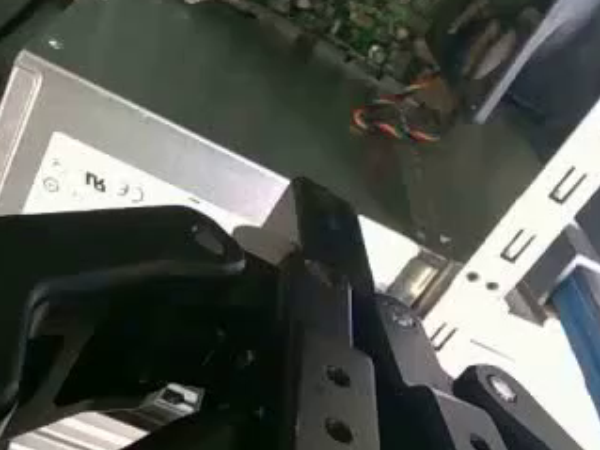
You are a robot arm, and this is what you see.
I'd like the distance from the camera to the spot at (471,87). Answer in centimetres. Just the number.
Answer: 22.2
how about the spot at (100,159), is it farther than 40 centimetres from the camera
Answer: No
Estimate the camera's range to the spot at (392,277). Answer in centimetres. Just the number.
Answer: 23.6
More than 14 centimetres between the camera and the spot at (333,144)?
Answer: Yes
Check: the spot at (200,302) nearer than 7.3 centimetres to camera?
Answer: No
